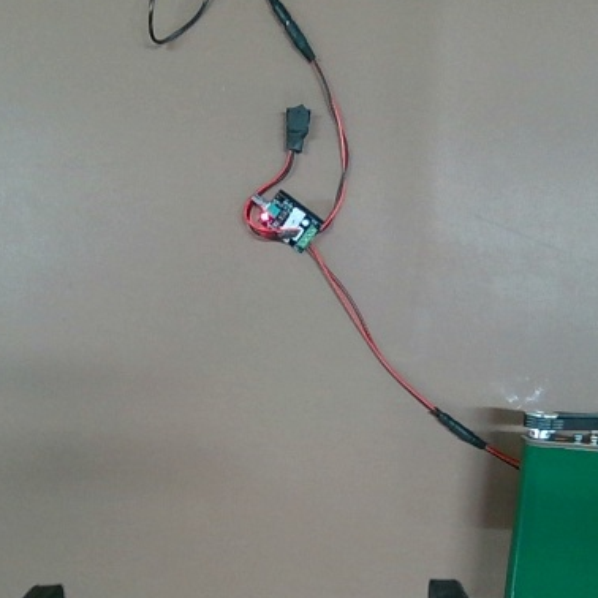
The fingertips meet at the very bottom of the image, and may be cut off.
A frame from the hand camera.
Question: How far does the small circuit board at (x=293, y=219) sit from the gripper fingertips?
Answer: About 16.7 inches straight-line.

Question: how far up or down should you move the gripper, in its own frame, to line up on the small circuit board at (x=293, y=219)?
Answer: It's 6.2 inches up in the gripper's frame.

